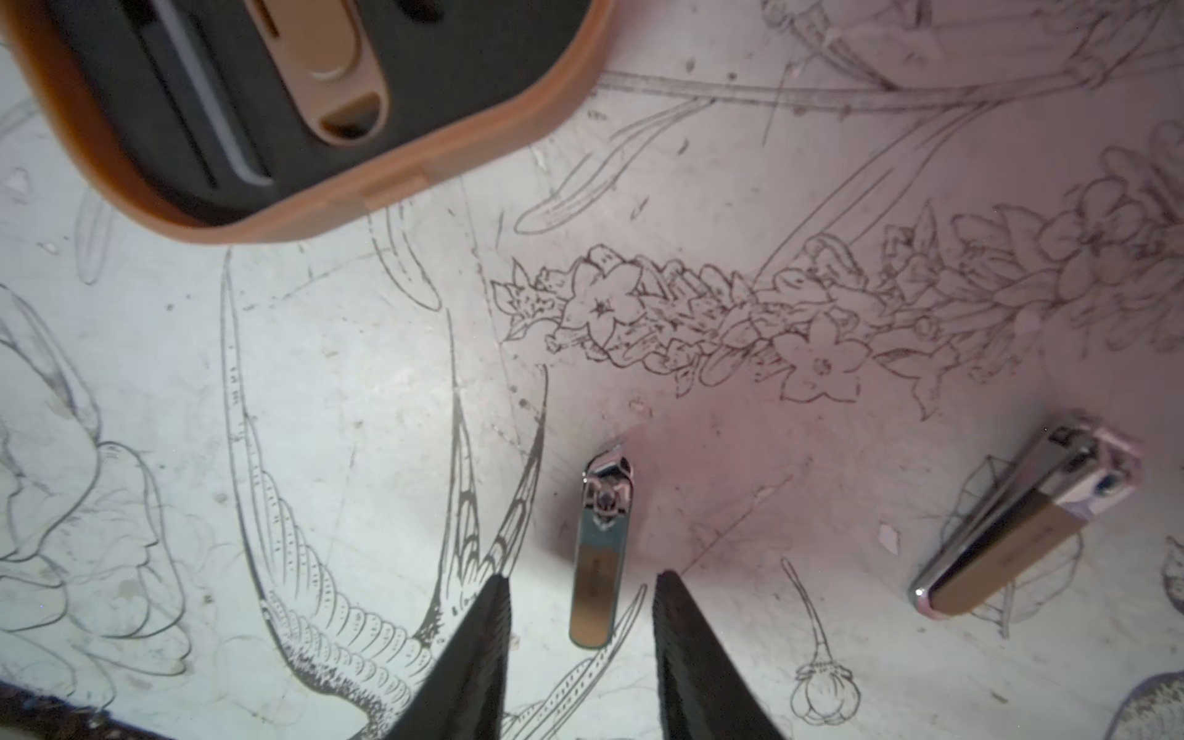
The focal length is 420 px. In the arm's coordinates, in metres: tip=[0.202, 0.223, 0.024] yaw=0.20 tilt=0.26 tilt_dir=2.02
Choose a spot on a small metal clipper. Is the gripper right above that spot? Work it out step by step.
Small metal clipper: pixel (599, 550)
Spot straight below the gripper: (588, 566)
Offset right in the picture ≈ 0.003 m
Offset up in the picture ≈ 0.005 m
Picture right, in the arm's axes = (cos(yaw), sin(yaw)) = (cos(0.20), sin(0.20)) = (0.980, 0.199)
Picture up, in the arm's axes = (-sin(yaw), cos(yaw)) = (-0.199, 0.980)
Move = offset right × picture right + offset up × picture up = 0.003 × (0.980, 0.199) + 0.005 × (-0.199, 0.980) = (0.002, 0.005) m
Goal = tip + move = (0.202, 0.223) + (0.002, 0.005) = (0.204, 0.228) m
Distance to move = √(0.002² + 0.005²) = 0.005 m
Lined up (within 0.02 m)? 0.005 < 0.02, so yes
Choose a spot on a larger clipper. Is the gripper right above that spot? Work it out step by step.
Larger clipper: pixel (1018, 525)
Spot straight below the gripper: (588, 566)
Offset right in the picture ≈ 0.097 m
Offset up in the picture ≈ 0.017 m
Picture right, in the arm's axes = (cos(yaw), sin(yaw)) = (cos(0.20), sin(0.20)) = (0.980, 0.199)
Picture up, in the arm's axes = (-sin(yaw), cos(yaw)) = (-0.199, 0.980)
Move = offset right × picture right + offset up × picture up = 0.097 × (0.980, 0.199) + 0.017 × (-0.199, 0.980) = (0.092, 0.036) m
Goal = tip + move = (0.202, 0.223) + (0.092, 0.036) = (0.294, 0.259) m
Distance to move = √(0.092² + 0.036²) = 0.099 m
Lined up (within 0.02 m)? 0.099 ≥ 0.02, so no
